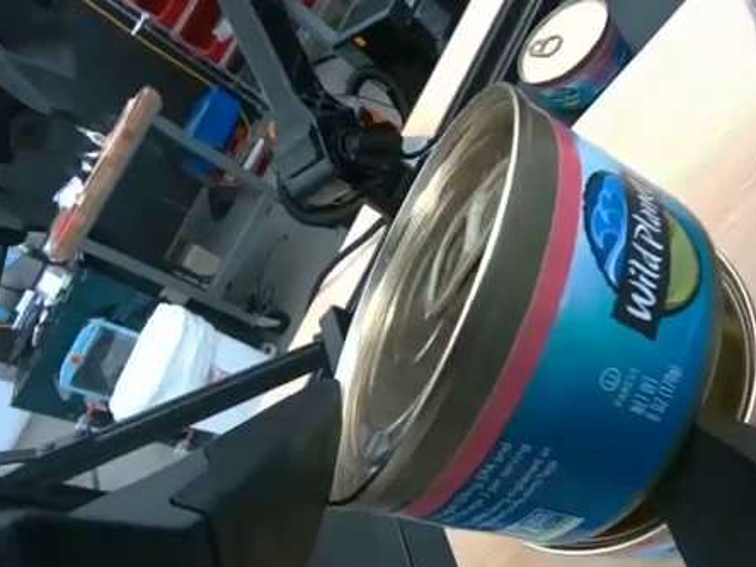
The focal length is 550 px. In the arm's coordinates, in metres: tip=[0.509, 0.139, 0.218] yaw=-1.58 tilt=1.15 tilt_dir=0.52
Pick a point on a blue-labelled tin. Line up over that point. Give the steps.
Blue-labelled tin: pixel (561, 324)
Spot straight below the gripper: (679, 468)
Gap right in the image: about 0.029 m (measured in the arm's xy plane; from this camera angle, the point appears left of the landing spot)
Gap up in the image: about -0.002 m
Image right, in the arm's axes = (cos(yaw), sin(yaw)) = (cos(-1.58), sin(-1.58)) = (-0.009, -1.000)
Image up, in the arm's axes = (-sin(yaw), cos(yaw)) = (1.000, -0.009)
Move = gap right * image right + gap up * image up = 0.029 * (-0.009, -1.000) + (-0.002) * (1.000, -0.009) = (-0.002, -0.029) m
Goal = tip + move = (0.509, 0.139) + (-0.002, -0.029) = (0.507, 0.110) m
Distance to move = sqrt((-0.002)^2 + (-0.029)^2) = 0.029 m
Already lined up (within 0.02 m)? 0.029 >= 0.02, so no
